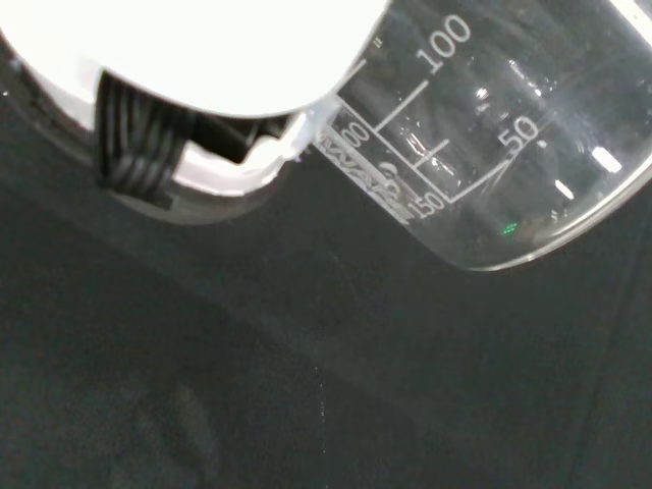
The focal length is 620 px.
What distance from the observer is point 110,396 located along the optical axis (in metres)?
0.235

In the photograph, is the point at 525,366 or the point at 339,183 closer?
the point at 339,183

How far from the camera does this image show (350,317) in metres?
0.288

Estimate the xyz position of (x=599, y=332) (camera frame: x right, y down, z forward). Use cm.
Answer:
(15.8, 5.1, 36.6)

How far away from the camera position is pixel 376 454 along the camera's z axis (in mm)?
287

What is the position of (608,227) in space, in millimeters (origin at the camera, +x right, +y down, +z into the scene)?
(169, -11, 378)

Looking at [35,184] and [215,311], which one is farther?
[215,311]

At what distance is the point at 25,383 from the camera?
0.222 meters

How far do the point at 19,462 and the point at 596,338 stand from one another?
0.301 meters

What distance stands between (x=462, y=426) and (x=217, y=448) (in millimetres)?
126

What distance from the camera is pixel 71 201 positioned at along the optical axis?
0.235 m

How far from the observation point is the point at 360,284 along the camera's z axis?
292 millimetres

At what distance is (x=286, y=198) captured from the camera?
0.278m

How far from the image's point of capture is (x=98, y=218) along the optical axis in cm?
23.9

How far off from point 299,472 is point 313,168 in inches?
5.27

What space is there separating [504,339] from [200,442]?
0.552 feet

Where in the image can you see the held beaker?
(499,142)

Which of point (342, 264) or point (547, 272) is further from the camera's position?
point (547, 272)
